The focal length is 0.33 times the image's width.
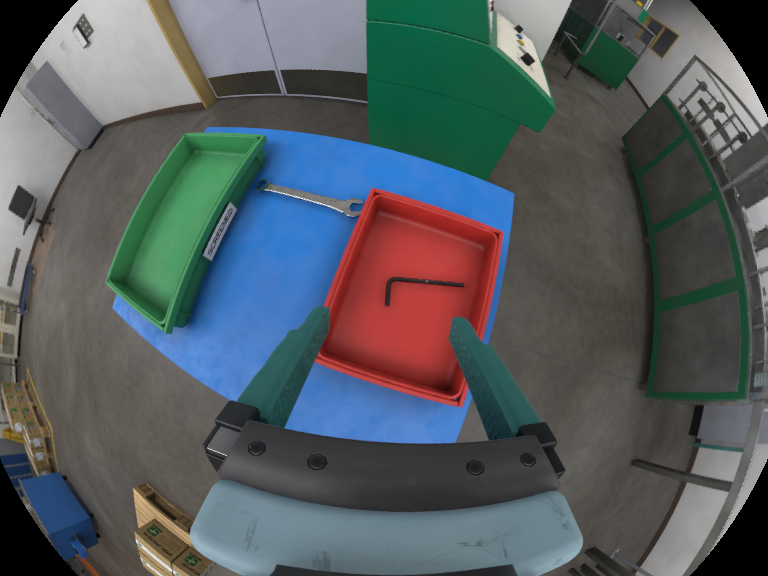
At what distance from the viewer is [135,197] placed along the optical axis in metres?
1.21

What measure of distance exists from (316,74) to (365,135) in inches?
23.40

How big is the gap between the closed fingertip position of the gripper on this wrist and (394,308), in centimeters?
12.8

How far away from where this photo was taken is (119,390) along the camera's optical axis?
2.931 feet

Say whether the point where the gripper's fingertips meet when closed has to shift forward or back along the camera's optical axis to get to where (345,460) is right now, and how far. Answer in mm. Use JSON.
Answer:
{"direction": "back", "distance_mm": 118}

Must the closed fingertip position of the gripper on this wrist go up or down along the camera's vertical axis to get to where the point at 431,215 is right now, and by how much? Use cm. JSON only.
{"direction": "up", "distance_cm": 11.1}

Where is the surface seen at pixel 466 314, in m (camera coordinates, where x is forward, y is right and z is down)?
(0.294, 0.100, 0.032)

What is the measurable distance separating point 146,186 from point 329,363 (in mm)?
2221

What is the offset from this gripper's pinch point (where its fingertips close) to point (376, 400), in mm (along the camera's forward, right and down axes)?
(106, -13, 106)

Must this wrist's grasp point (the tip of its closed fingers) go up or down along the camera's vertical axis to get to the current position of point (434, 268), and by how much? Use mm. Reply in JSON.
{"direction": "up", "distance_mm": 48}

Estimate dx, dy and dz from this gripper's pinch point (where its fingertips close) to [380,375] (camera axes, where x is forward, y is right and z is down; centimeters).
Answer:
(7.8, -0.8, 6.4)

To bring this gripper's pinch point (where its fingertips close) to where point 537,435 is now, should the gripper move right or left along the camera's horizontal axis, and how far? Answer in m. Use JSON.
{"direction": "right", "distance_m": 0.046}

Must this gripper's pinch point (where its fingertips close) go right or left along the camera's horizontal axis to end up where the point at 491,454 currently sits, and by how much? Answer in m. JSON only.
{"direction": "right", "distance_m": 0.023}

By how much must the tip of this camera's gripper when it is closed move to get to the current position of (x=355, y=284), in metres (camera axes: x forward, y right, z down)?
(0.133, -0.038, -0.028)

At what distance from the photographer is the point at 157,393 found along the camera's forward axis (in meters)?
0.92

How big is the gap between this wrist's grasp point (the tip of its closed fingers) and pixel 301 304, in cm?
16.7

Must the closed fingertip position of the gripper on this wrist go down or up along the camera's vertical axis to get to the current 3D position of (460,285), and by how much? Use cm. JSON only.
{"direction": "up", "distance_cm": 2.7}

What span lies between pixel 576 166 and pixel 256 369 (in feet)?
7.13

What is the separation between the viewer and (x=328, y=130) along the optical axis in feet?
4.32

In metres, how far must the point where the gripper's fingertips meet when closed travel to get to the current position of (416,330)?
0.13
